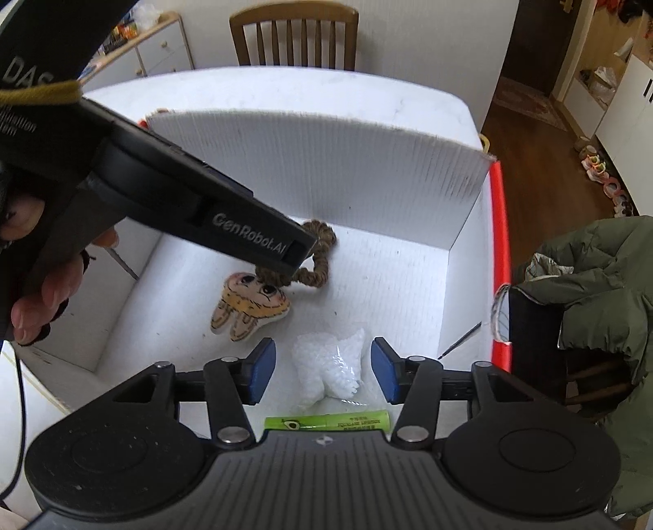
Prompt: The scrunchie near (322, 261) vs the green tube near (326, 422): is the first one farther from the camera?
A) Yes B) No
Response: A

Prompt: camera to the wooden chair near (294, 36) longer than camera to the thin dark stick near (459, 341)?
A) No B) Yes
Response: B

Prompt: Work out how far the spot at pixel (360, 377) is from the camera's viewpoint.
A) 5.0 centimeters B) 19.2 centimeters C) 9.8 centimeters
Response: B

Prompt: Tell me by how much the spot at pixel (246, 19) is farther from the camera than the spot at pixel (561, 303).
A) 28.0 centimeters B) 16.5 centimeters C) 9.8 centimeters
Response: A

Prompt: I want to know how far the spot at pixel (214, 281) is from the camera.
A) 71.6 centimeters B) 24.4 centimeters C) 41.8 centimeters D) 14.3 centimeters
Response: B

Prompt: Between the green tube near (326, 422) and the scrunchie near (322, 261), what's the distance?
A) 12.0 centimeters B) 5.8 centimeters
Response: A

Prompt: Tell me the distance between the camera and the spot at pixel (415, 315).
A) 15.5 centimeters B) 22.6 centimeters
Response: B

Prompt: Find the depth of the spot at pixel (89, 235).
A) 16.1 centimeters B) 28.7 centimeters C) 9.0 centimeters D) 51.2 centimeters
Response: C

